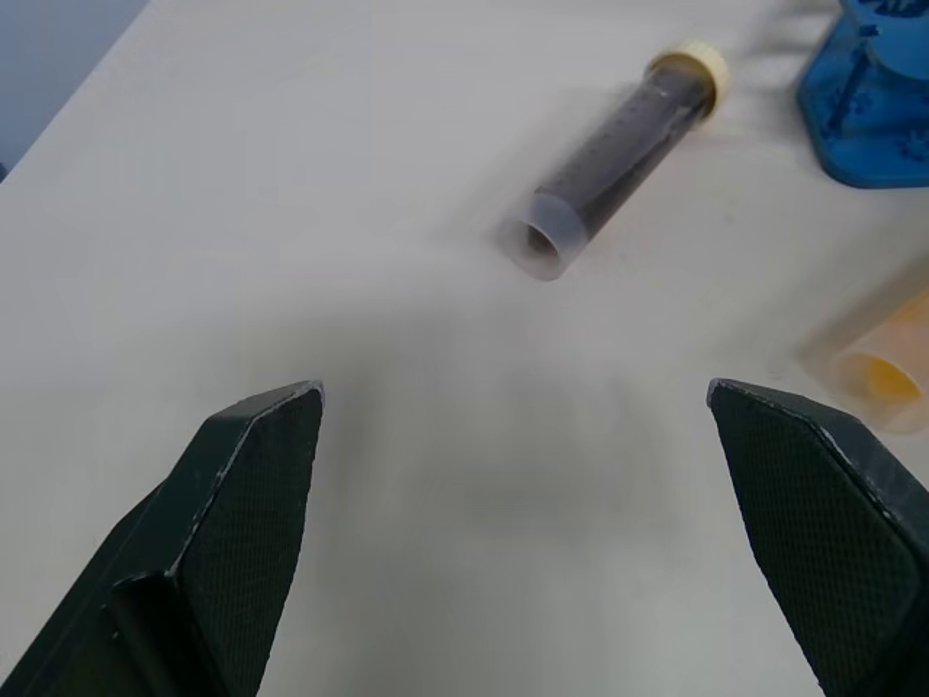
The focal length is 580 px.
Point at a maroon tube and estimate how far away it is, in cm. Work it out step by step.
Pixel: (619, 161)
Edge pixels: (591, 135), (641, 182)
Size in pixels = √((641 − 591)² + (182 − 135)²) = 69 px
True size ≈ 2.4 cm
Depth = focal length × true size ÷ size in pixels = 580 × 2.4 ÷ 69 = 20.2 cm
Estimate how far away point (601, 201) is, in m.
0.192
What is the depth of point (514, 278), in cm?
19.8
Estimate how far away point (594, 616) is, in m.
0.119
